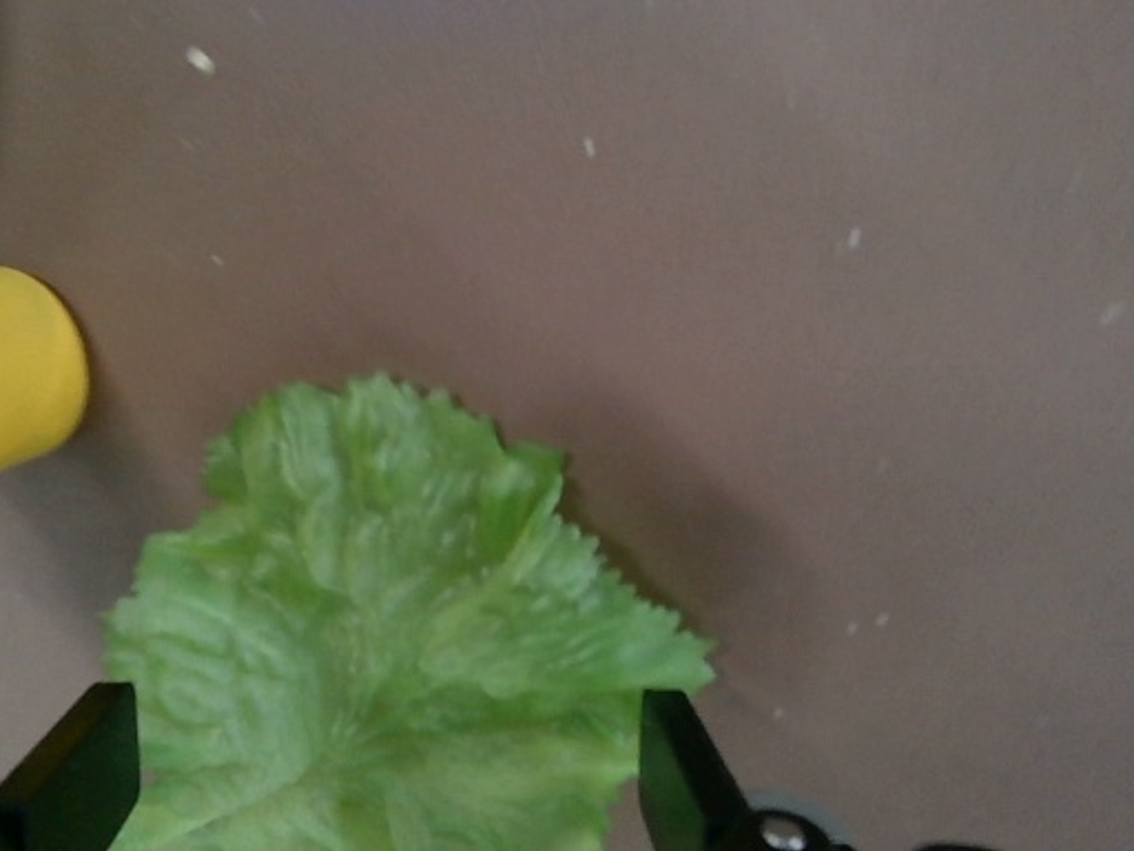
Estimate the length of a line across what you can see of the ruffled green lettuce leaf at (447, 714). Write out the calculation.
Actual size: about 10.9 cm
Opposite edges: (142, 550), (612, 804)
Size in the image = sqrt((612 - 142)^2 + (804 - 550)^2) = 534 px
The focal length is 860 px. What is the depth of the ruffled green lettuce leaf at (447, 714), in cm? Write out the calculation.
Depth = focal length * actual size / size in the image = 860 * 10.9 / 534 = 17.6 cm
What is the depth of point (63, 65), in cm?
18.7
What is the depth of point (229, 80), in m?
0.171
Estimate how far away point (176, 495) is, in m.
0.202
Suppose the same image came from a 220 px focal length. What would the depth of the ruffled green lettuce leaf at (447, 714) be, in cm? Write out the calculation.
Depth = focal length * actual size / size in the image = 220 * 10.9 / 534 = 4.5 cm
